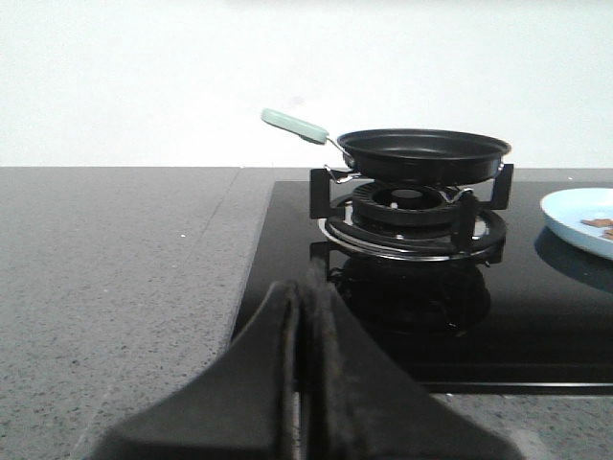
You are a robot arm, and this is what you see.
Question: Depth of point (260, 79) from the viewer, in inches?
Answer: Approximately 27.8 in.

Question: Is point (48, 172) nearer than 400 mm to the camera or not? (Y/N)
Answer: N.

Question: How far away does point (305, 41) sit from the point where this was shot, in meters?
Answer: Approximately 0.686 m.

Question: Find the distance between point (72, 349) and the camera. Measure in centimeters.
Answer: Approximately 29.9 cm.

